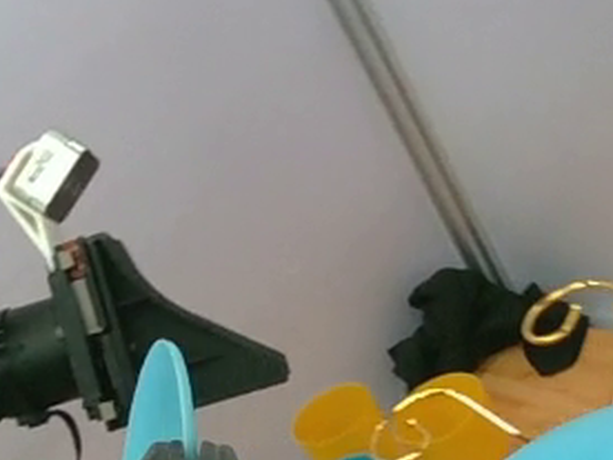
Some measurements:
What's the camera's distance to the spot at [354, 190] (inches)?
43.2 in
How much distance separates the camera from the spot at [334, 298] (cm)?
109.5 cm
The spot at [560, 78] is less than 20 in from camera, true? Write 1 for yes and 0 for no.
0
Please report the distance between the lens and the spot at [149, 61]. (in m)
0.957 m
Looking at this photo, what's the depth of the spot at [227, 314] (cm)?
102.4 cm
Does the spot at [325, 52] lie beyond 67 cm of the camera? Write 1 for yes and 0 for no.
1
